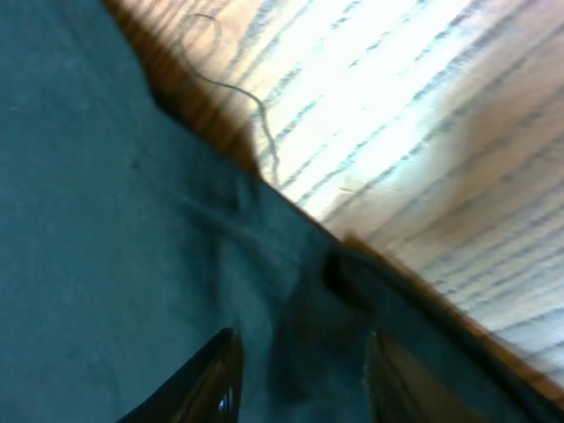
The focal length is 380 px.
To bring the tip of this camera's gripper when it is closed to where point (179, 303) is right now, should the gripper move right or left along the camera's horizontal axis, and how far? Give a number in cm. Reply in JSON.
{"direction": "left", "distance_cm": 4.5}

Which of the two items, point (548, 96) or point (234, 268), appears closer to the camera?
point (548, 96)

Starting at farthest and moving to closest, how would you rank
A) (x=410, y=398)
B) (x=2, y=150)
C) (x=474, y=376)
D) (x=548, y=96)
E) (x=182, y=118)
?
(x=2, y=150) > (x=182, y=118) > (x=474, y=376) > (x=548, y=96) > (x=410, y=398)

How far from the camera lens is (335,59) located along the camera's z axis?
0.362 ft

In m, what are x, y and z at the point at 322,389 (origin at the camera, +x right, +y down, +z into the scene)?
(0.015, 0.064, 0.136)

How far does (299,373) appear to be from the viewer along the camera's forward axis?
0.452ft

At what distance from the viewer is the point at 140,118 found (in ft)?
0.455

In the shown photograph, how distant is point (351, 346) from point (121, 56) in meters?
0.128

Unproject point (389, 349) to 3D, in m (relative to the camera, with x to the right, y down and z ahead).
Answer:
(0.022, 0.029, 0.078)

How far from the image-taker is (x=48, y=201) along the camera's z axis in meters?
0.169

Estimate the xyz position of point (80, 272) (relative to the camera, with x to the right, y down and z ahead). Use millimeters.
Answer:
(-89, 27, 173)

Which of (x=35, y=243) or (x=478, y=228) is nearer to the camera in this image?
(x=478, y=228)

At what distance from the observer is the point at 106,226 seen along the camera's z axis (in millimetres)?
159

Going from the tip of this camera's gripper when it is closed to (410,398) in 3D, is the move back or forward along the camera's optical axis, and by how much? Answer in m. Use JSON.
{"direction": "back", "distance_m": 0.035}

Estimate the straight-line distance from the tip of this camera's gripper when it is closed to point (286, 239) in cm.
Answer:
4.3

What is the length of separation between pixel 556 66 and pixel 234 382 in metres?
0.112

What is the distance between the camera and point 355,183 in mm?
117

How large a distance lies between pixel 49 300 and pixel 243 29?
0.155 metres

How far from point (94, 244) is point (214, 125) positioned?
7.8cm

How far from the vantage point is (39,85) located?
154 mm

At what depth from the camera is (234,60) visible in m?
0.123

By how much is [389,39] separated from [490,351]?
98 mm

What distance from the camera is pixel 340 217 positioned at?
4.81 inches

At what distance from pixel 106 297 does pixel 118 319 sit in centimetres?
1.1

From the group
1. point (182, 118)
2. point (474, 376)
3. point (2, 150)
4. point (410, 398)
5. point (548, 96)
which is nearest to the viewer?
point (410, 398)

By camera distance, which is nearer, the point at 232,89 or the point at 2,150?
the point at 232,89

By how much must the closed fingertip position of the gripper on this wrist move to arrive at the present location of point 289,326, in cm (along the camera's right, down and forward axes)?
(-0.2, 0.6, 4.1)
